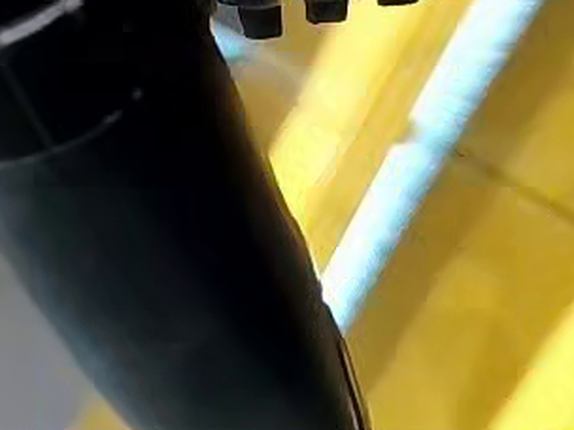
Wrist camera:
how far away is point (155, 283) from the camera in this shot 66 mm, roughly.
Point (157, 325) is how far from the camera? Estimated at 70 mm.
From the camera, how far is point (127, 280)? Its depth is about 66 mm.
Tell me the distance from the viewpoint to point (231, 114). 67 mm from the camera.
Range to point (174, 396)? Somewhere near 78 mm.
Please tell me the depth of point (246, 374) as seen from the camera. The camera is 78 mm from point (246, 374).
